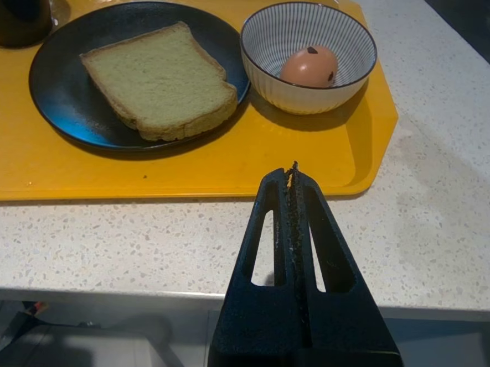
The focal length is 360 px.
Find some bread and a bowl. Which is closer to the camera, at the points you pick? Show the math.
Bread: pixel (156, 75), depth ≈ 29.9 cm
Bowl: pixel (294, 25), depth ≈ 34.6 cm
Compare the depths: 29.9 < 34.6
Closer to the camera: bread
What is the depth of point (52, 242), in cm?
26.9
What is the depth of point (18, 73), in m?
0.344
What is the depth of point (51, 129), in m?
0.316
